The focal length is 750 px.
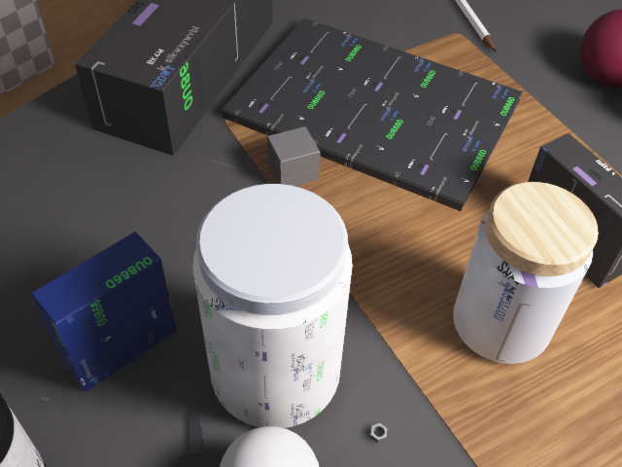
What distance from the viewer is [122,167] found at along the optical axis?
1.968 ft

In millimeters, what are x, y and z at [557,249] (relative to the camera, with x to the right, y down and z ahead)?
(135, 9, 414)

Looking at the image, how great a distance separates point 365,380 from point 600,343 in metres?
0.162

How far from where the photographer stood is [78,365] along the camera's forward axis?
17.81 inches

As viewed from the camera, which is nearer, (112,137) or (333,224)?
(333,224)

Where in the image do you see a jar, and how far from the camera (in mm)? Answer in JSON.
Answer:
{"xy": [273, 302], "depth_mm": 357}

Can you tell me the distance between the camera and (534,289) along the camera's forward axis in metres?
0.424

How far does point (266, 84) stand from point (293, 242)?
0.306m

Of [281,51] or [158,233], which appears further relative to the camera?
[281,51]

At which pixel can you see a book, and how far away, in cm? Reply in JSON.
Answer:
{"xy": [378, 110], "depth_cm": 63.4}

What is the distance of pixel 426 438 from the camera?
0.464 metres

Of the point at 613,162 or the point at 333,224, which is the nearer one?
the point at 333,224

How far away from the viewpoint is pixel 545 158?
526mm

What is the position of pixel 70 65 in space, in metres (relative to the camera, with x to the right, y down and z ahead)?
(-0.637, -0.444, 1.996)

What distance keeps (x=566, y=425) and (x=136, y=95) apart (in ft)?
1.251

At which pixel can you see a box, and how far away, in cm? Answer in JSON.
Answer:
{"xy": [167, 66], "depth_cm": 57.3}

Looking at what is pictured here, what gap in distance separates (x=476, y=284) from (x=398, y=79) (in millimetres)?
264

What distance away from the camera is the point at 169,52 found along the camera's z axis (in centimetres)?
58.4

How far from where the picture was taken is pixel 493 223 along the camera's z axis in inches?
16.75

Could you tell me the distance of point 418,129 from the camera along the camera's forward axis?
0.620m
